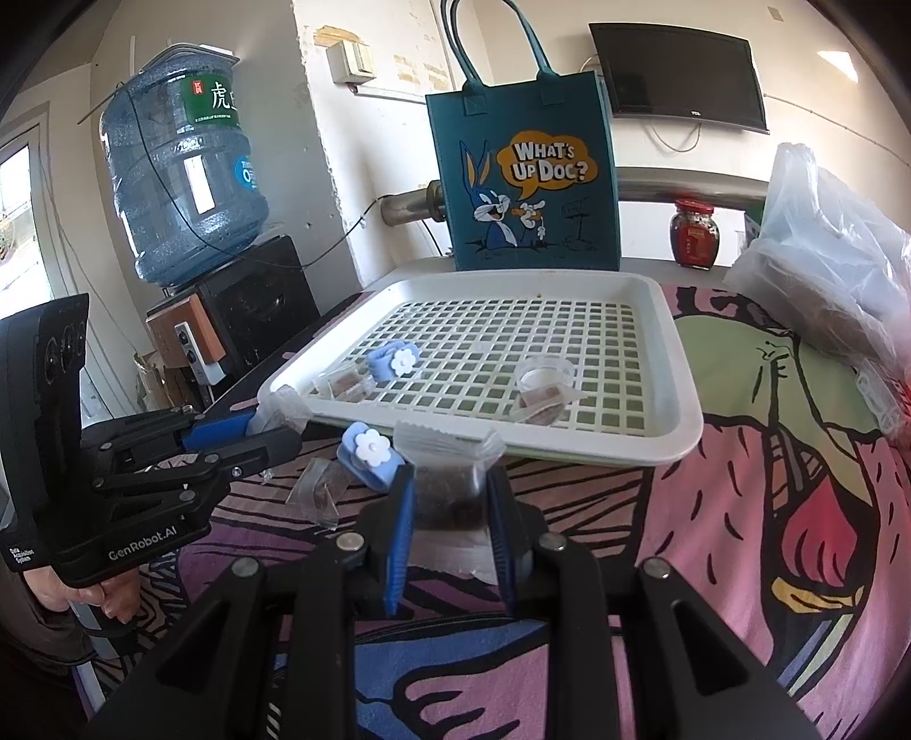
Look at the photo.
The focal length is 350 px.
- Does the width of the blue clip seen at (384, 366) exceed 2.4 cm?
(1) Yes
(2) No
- 1
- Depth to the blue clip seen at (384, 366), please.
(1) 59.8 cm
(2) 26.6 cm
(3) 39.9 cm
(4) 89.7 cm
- 2
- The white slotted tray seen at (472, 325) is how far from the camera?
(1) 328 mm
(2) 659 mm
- 1
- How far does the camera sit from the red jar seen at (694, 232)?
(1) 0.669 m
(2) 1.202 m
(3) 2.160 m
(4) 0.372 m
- 4
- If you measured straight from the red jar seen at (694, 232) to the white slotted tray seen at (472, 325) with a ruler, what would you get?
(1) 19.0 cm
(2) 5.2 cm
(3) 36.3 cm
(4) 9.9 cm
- 3
